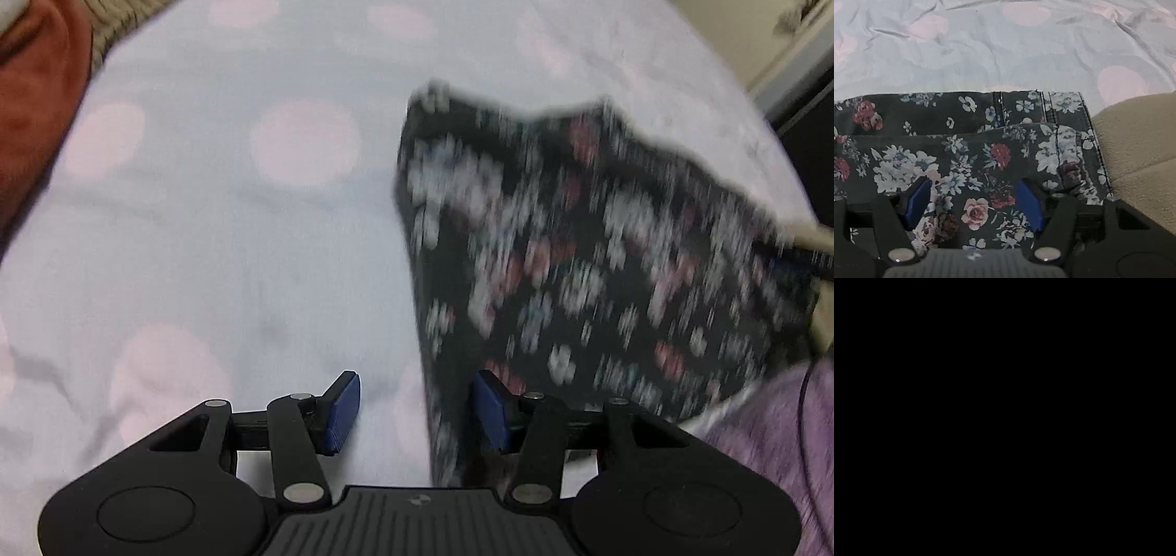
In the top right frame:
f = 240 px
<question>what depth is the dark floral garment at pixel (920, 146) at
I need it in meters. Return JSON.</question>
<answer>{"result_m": 0.179}</answer>
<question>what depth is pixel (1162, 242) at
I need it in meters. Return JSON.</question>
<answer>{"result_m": 0.058}</answer>
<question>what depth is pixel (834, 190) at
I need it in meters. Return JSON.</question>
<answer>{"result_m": 0.166}</answer>
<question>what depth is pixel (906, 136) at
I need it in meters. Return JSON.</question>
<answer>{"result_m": 0.184}</answer>
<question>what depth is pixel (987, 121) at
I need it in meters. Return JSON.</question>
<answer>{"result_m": 0.200}</answer>
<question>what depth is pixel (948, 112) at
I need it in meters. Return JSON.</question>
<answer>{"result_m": 0.197}</answer>
